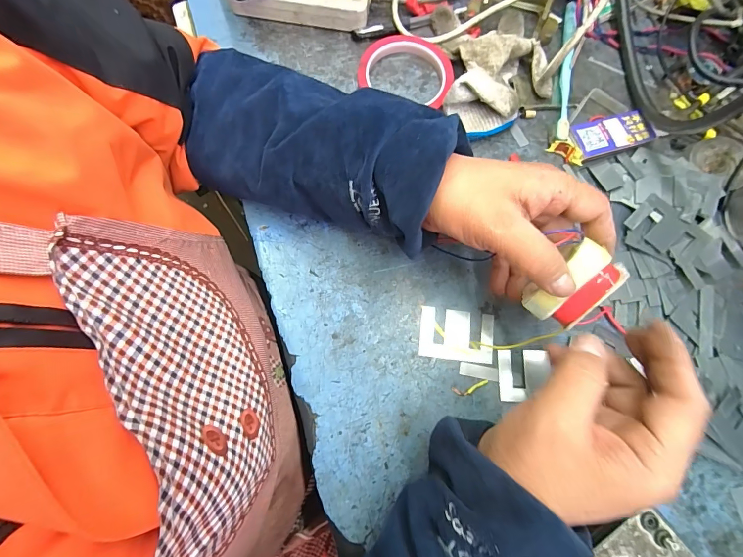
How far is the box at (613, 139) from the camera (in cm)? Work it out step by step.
Endpoints: (575, 144), (645, 123)
Real size ≈ 7.5 cm
Size in pixels = √((645 - 575)² + (144 - 123)²) = 73 px
Focal length ≈ 370 px
Distance from the camera = focal length × real size / size in pixels = 370 × 7.5 / 73 = 38.0 cm
